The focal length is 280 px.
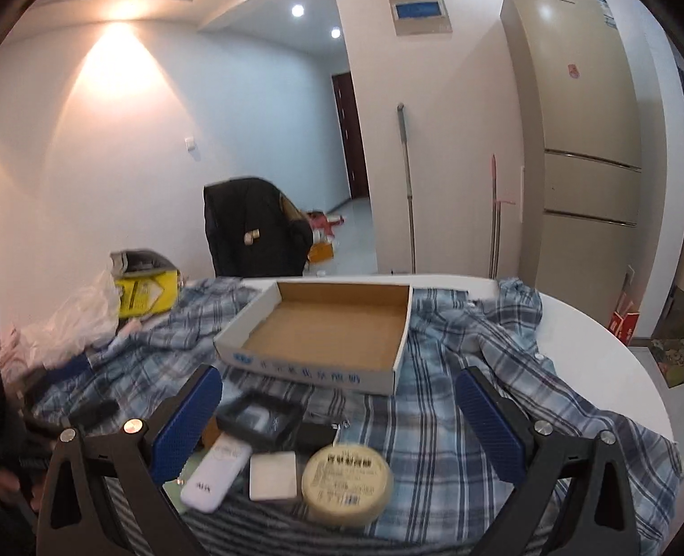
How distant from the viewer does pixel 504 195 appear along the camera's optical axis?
1.33 m

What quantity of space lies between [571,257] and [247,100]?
283.8 centimetres

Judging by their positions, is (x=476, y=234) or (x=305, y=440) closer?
(x=305, y=440)

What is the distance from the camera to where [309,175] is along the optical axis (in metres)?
3.35

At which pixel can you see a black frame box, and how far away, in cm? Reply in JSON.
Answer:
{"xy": [259, 419], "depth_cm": 26.2}

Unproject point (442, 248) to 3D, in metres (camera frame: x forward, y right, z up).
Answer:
(1.626, 0.622, 0.187)

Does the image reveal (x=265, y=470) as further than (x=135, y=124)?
No

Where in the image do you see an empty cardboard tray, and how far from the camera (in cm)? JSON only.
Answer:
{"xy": [324, 335], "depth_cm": 39.9}

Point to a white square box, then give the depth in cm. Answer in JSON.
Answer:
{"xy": [273, 475], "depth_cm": 19.7}

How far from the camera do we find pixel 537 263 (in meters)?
1.02

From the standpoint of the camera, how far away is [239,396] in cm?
27.2

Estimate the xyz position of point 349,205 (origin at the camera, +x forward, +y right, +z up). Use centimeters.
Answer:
(430.0, 12.4, 114.8)

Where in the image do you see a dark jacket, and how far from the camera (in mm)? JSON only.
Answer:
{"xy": [257, 230], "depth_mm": 1511}

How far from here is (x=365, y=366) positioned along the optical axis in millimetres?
332

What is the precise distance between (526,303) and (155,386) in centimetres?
58.1

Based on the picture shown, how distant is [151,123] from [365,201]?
3493mm

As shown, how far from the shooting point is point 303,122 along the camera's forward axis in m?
3.11

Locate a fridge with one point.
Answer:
(576, 144)

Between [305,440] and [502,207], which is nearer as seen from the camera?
[305,440]

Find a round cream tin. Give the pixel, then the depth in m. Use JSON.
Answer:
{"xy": [346, 482], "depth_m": 0.166}

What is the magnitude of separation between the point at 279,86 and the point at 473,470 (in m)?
3.50

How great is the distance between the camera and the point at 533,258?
108.2 centimetres

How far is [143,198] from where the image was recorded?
56.89 inches
